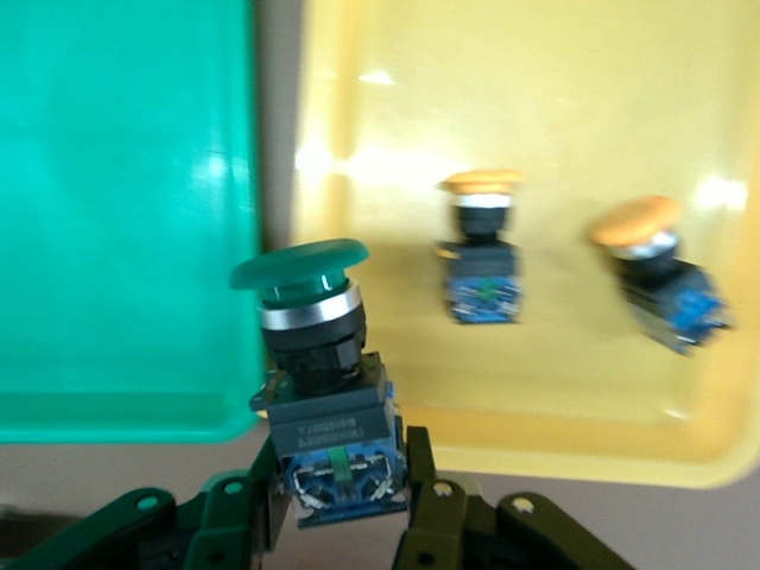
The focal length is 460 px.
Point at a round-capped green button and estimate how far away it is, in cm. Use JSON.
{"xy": [304, 273], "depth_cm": 12.0}
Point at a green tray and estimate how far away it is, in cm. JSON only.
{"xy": [131, 343], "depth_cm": 26.5}
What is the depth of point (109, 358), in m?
0.266
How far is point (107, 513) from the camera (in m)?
0.106
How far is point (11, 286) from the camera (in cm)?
25.9
